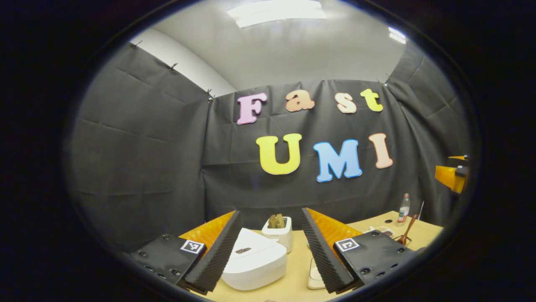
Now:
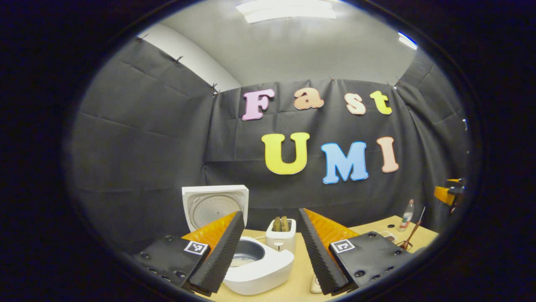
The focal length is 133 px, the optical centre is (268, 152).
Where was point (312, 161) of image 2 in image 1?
[305, 161]
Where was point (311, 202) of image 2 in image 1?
[306, 201]
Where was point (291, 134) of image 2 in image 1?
[284, 135]
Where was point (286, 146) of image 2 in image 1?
[280, 147]
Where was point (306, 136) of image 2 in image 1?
[299, 136]
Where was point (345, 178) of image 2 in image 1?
[338, 176]
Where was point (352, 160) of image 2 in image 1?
[345, 158]
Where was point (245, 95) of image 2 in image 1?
[239, 99]
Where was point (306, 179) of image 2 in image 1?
[300, 178]
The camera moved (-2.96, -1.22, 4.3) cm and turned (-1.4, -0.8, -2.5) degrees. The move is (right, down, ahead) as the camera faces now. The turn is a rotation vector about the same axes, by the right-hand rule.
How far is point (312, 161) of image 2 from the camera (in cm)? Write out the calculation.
Match in image 1: (305, 161)
Lens distortion: small
With the camera's turn undone = (305, 161) rotated by (1.4, 0.8, 2.5) degrees = (307, 159)
Parallax in x = 307 − 312 = -5 px, too small to triangulate
Depth by eye ≈ 92.8 cm
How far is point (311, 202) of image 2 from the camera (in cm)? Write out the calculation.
Match in image 1: (306, 201)
Lens distortion: too large to triangulate
Depth by eye ≈ 86.4 cm
